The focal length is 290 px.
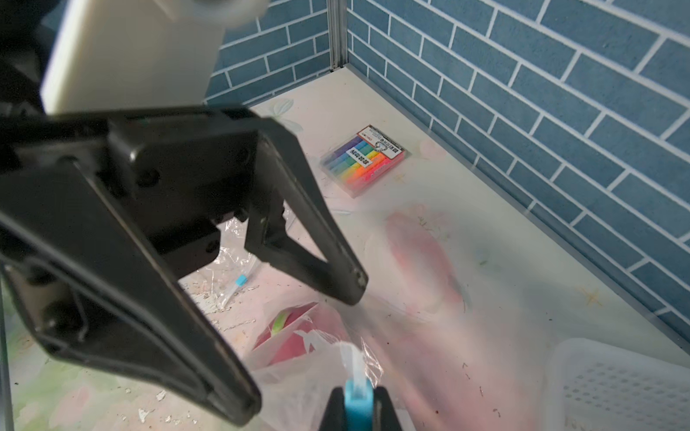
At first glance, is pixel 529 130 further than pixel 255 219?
Yes

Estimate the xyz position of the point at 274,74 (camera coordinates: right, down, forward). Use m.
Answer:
(-0.166, -0.309, 0.718)

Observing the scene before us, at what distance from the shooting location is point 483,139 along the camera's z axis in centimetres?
52.1

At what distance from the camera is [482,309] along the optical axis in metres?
0.405

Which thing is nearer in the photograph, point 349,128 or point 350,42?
point 349,128

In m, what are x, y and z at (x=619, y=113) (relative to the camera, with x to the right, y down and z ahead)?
(0.324, -0.112, 0.345)

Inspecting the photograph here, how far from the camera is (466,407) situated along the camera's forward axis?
0.338 meters

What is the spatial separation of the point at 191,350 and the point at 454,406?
365 mm

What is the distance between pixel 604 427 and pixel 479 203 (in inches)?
12.48

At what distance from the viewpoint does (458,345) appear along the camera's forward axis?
37.9cm

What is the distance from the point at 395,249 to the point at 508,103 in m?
0.267

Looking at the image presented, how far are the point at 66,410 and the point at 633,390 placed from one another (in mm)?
631

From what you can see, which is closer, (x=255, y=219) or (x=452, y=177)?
(x=255, y=219)

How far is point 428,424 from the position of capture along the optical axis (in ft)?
1.081

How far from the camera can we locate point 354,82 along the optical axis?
69.2cm

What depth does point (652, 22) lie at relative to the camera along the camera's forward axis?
288mm

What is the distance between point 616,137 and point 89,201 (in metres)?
0.497

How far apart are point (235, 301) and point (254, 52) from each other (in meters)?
0.510

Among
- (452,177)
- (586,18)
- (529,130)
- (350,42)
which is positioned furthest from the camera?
(350,42)

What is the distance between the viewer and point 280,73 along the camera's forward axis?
2.374 feet

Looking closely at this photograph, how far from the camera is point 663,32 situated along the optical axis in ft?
0.937

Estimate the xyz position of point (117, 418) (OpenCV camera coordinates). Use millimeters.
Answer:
(-265, 221, 336)

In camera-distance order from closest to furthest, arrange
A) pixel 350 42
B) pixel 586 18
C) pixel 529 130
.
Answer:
pixel 586 18 → pixel 529 130 → pixel 350 42
